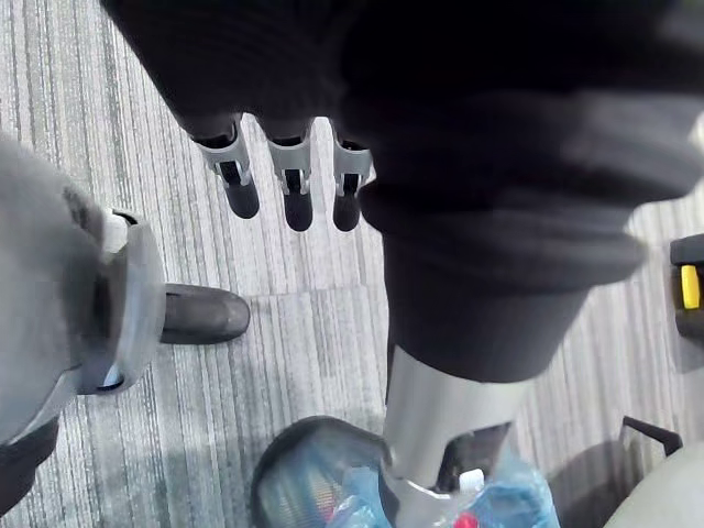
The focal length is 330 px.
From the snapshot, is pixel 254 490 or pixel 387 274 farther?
pixel 254 490

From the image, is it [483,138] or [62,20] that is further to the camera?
[62,20]

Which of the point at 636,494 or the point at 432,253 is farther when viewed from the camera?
the point at 636,494

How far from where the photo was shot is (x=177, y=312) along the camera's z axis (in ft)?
1.140

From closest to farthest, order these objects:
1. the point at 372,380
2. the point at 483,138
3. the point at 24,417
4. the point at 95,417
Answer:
the point at 483,138
the point at 24,417
the point at 95,417
the point at 372,380

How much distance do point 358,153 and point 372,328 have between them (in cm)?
40.6

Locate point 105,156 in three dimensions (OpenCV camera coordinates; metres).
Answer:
(-0.283, -0.128, 0.368)

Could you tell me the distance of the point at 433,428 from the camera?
76 mm

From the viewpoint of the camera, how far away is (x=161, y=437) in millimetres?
370

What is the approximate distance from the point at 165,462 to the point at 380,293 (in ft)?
1.110

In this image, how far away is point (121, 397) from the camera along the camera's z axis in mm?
358

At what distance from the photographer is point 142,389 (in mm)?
367

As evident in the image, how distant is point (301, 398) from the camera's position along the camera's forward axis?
0.445 metres

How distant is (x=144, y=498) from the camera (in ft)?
1.176

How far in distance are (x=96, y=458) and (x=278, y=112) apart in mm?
436

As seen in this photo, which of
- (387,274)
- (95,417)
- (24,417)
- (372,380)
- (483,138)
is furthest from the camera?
(372,380)

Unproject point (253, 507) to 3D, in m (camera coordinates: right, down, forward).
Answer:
(-0.127, 0.278, 0.394)

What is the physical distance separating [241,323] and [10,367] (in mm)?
310

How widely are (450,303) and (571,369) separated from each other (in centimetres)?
80.0

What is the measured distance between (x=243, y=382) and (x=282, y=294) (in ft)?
0.391

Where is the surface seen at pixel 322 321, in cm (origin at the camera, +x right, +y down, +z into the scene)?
(-5.4, 6.9, 46.9)

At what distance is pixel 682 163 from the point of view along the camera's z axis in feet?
0.157

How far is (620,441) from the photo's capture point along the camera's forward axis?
771 mm
